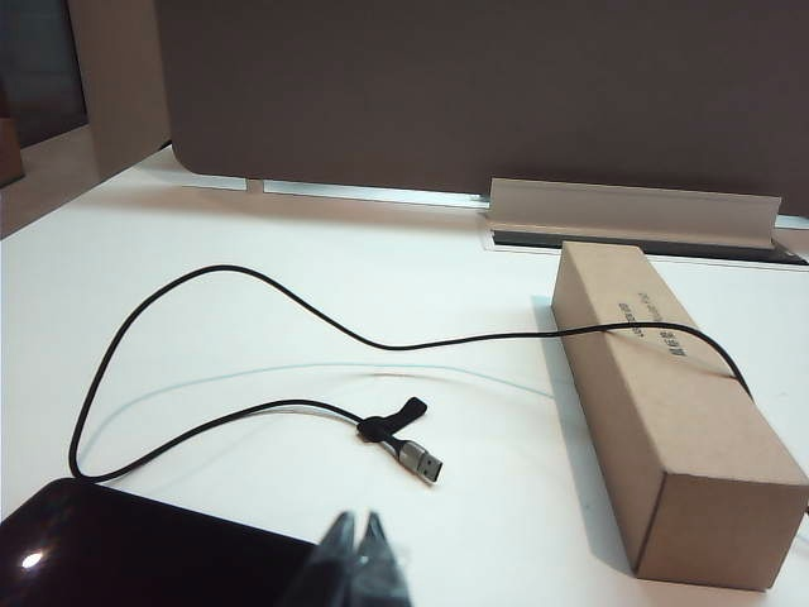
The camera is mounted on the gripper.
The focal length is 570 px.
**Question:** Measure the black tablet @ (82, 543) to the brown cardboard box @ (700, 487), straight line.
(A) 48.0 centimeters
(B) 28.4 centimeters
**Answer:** B

